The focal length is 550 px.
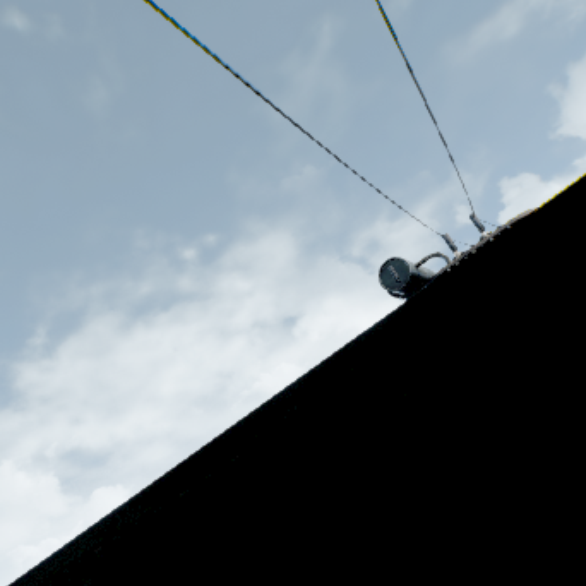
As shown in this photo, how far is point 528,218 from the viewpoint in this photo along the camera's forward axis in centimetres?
274

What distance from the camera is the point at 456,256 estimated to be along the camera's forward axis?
13.6m

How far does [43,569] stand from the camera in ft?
15.4

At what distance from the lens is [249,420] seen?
353 cm
